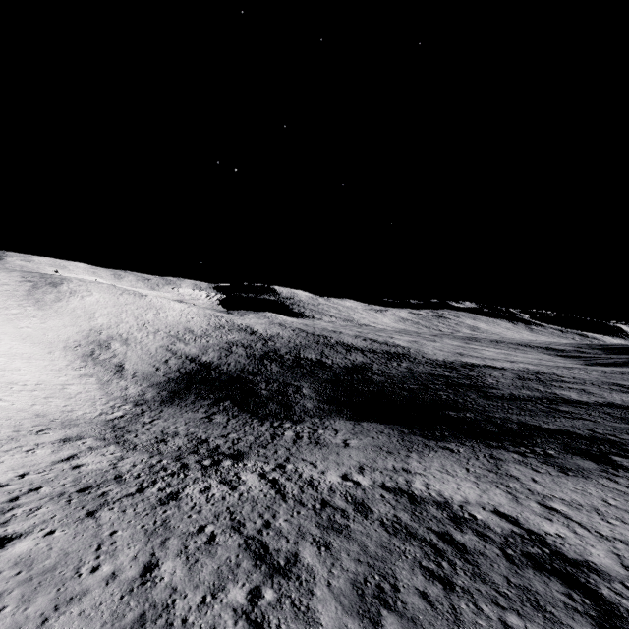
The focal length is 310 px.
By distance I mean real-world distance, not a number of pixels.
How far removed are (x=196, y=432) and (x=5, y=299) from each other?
5904 centimetres

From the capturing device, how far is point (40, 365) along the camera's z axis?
156ft

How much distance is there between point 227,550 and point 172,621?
333cm

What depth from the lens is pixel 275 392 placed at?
48125mm

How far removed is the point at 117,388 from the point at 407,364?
173 feet

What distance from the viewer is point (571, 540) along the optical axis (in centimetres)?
1229

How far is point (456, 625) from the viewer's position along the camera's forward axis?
814 cm

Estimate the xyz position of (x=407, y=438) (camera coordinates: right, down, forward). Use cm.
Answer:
(828, 1109, 2805)

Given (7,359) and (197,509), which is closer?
(197,509)

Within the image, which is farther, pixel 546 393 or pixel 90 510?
pixel 546 393

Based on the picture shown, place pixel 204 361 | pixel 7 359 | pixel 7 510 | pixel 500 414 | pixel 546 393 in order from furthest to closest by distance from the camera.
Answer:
1. pixel 204 361
2. pixel 7 359
3. pixel 546 393
4. pixel 500 414
5. pixel 7 510

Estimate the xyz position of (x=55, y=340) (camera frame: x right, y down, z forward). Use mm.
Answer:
(-47039, 4731, 57125)

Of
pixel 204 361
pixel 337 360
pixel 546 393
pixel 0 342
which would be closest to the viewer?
pixel 546 393

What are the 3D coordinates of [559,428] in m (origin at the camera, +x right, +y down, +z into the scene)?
(21.64, 10.10, 27.75)

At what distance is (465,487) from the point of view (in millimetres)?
17438

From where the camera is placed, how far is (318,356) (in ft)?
241

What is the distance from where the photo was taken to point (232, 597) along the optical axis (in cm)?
886

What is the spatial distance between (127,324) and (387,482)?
73.6m

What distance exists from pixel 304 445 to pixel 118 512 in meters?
15.5

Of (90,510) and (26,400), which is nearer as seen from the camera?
(90,510)

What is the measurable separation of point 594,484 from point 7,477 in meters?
32.2

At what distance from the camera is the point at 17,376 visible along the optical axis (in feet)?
131

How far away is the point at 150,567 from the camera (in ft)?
32.7
